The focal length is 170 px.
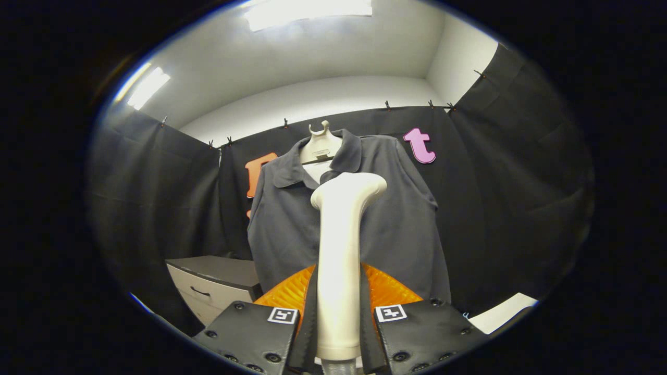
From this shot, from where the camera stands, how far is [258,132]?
4.121ft

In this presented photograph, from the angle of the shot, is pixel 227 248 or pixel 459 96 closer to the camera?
pixel 227 248

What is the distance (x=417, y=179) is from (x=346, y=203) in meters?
0.248

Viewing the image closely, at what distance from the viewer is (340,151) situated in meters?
0.394

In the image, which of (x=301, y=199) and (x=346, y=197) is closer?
(x=346, y=197)

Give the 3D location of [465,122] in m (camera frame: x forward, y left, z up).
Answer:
(0.929, -0.992, 0.645)

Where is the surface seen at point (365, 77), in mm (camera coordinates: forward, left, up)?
(1943, -409, 1990)

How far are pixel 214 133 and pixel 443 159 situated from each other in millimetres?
2738

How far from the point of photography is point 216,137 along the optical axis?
5.930 ft

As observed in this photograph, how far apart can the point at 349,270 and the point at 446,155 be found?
1.158m

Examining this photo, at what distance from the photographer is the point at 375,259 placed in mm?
317

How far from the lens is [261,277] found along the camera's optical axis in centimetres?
32.5

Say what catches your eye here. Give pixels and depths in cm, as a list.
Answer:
- low cabinet (213, 284): 34.4 cm
- garment steamer (341, 260): 11.3 cm
- pale mannequin bust (320, 148): 45.1 cm
- dark grey shirt (401, 224): 32.5 cm

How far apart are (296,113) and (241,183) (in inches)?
49.53

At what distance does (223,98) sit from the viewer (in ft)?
5.809

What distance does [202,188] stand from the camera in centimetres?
98.3

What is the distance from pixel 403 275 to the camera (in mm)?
290

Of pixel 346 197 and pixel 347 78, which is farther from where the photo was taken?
pixel 347 78
